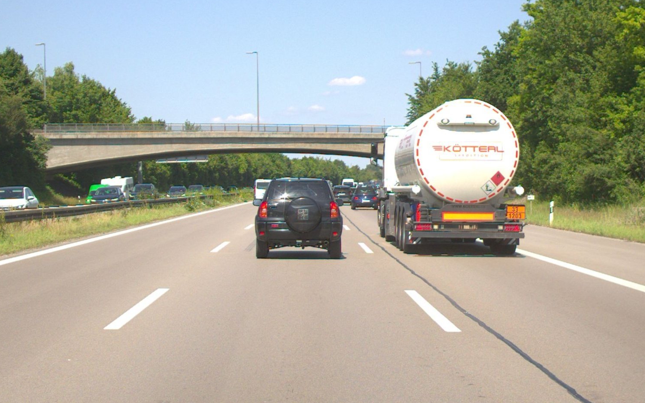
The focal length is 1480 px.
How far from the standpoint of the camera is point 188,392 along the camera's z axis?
10.7 m

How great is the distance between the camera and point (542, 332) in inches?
609

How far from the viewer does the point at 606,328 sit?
1605 cm

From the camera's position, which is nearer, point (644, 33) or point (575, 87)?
point (644, 33)

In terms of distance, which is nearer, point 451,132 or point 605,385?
point 605,385

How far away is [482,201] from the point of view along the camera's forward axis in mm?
31038

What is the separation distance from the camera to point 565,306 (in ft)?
62.1

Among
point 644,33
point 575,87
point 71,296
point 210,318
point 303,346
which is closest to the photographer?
point 303,346

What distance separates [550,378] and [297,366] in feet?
6.90

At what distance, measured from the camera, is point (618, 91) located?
72334 mm

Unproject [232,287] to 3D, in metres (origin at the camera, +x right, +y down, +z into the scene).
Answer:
(-1.31, 1.24, 21.44)

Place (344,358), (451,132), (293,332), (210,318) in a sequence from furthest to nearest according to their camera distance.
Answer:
1. (451,132)
2. (210,318)
3. (293,332)
4. (344,358)

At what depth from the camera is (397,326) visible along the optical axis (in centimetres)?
1582

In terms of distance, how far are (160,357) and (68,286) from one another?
8.52m

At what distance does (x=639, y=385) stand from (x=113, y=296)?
9.42 m

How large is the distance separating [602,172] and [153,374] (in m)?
56.6

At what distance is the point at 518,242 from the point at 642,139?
35.9 meters

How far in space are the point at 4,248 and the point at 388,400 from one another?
2113 cm

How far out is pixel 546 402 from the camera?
10.5m

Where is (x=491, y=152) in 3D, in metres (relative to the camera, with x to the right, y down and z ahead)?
(3.50, -1.02, 30.67)

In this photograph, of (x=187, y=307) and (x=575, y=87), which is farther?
(x=575, y=87)

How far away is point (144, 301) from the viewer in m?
18.6

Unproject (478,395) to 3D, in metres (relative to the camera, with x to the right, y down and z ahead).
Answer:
(1.15, 1.41, 10.80)
